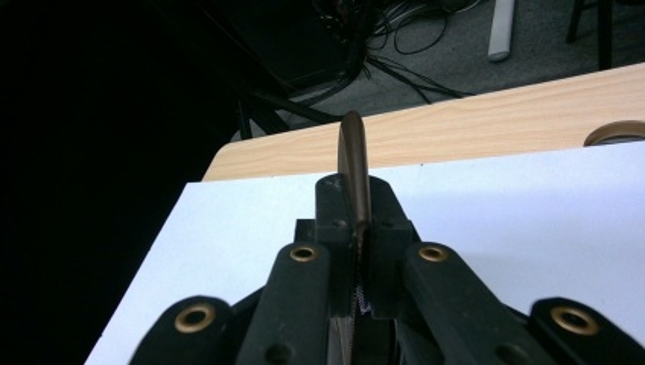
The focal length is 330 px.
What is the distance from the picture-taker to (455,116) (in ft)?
1.15

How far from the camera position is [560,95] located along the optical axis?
29.9 cm

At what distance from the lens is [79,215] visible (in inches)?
41.22

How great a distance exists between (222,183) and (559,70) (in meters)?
1.14

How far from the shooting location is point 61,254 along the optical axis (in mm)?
1002

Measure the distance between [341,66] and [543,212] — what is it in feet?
4.99

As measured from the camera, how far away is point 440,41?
57.68 inches

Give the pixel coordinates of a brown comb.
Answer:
[353,163]

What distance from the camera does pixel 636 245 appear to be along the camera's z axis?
0.638ft

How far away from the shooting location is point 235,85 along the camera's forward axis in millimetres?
1406

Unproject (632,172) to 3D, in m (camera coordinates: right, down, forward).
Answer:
(0.203, -0.006, 0.215)

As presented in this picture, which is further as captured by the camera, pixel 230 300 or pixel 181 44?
pixel 181 44

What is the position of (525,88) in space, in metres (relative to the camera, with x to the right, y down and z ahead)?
(0.200, -0.091, 0.323)

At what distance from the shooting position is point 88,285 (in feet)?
3.48

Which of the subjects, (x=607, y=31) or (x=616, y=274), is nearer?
(x=616, y=274)

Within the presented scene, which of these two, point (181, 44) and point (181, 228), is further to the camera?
point (181, 44)

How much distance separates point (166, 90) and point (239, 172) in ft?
3.30

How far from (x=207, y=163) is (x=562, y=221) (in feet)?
4.74
